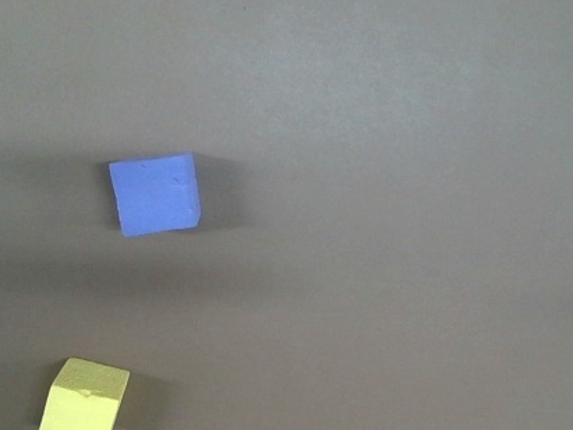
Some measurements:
In image terms, the vertical direction the purple block near [155, 190] must move to reach the yellow block near [87, 390] is down.
To reach the horizontal middle of the picture, the purple block near [155, 190] must slide right.
To bring the yellow block near [87, 390] to the horizontal middle of the image, push it to the right.
